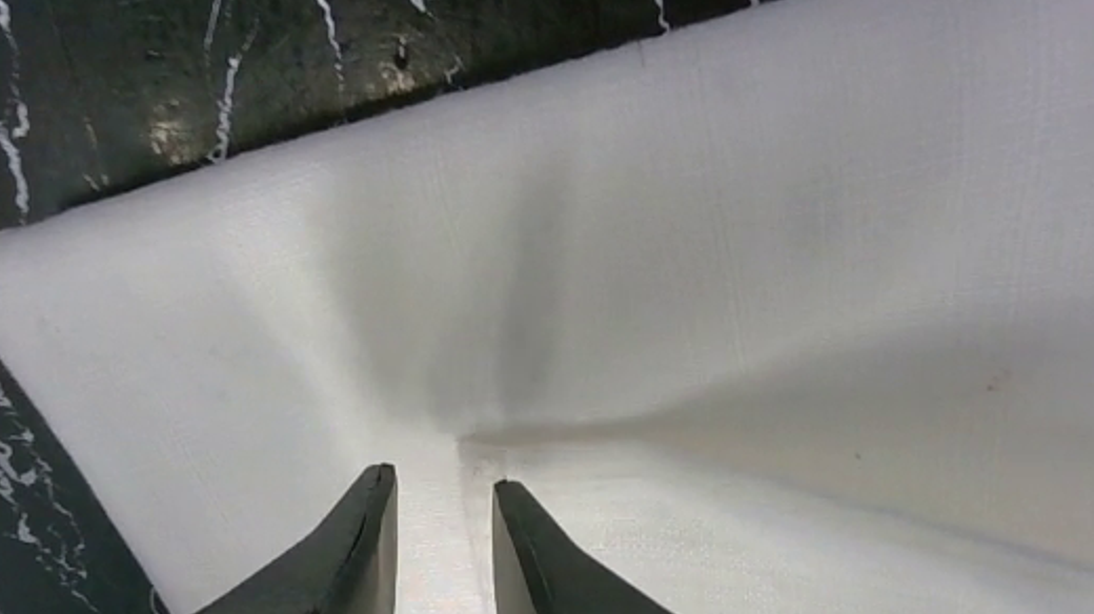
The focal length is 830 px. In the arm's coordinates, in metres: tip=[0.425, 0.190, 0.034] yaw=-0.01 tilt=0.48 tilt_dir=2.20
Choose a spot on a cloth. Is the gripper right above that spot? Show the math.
Cloth: pixel (750, 282)
Going straight down, the gripper lands at: (470, 440)
Offset right in the picture ≈ 0.048 m
Offset up in the picture ≈ 0.038 m
Picture right, in the arm's axes = (cos(yaw), sin(yaw)) = (cos(-0.01), sin(-0.01)) = (1.000, -0.010)
Picture up, in the arm's axes = (-sin(yaw), cos(yaw)) = (0.010, 1.000)
Move = offset right × picture right + offset up × picture up = 0.048 × (1.000, -0.010) + 0.038 × (0.010, 1.000) = (0.048, 0.038) m
Target = tip + move = (0.425, 0.190) + (0.048, 0.038) = (0.473, 0.228) m
Distance to move = √(0.048² + 0.038²) = 0.061 m
Lined up (within 0.02 m)? 0.061 ≥ 0.02, so no
